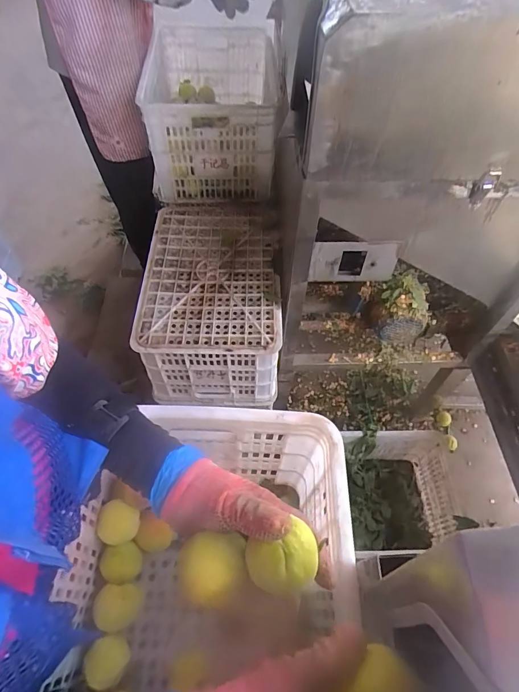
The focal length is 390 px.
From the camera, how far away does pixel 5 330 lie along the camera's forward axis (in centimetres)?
28.8

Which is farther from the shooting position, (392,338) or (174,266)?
(392,338)

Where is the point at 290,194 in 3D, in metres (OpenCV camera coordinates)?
(0.086, -0.420, 1.069)

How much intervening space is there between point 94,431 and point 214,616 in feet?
1.321

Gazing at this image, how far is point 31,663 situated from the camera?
24.2 centimetres

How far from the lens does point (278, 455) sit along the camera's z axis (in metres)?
0.582

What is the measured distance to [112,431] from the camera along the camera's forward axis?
36.2 centimetres

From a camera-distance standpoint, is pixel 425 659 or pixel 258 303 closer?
pixel 425 659

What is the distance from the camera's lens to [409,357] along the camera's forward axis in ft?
3.908

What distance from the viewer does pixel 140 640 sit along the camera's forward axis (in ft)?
1.852

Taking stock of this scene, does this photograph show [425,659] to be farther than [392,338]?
No

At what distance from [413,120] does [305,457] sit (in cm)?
61.8

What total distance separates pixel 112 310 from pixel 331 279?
3.862 ft

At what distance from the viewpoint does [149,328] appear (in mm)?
912

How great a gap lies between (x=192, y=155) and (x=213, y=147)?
58 millimetres

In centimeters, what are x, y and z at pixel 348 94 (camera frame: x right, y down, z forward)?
(12.8, -36.2, 55.7)

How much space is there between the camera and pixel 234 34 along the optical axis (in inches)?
46.93

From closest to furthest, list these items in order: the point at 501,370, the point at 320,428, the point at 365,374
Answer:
the point at 320,428
the point at 501,370
the point at 365,374

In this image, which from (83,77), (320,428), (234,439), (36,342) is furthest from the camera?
(83,77)

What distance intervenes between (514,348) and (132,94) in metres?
1.337

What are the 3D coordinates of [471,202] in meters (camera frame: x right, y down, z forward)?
(0.395, -0.268, 0.719)

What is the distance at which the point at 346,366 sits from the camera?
3.802 feet

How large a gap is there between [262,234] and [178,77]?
0.675 metres
